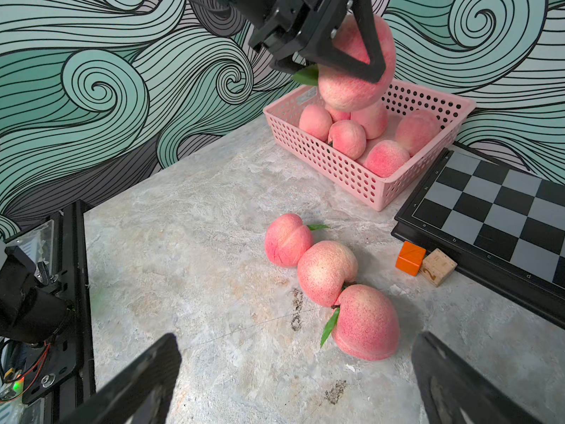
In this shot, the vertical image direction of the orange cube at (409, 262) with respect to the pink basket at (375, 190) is down.
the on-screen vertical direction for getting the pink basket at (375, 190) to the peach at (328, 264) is down
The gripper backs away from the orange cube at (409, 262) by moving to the left.
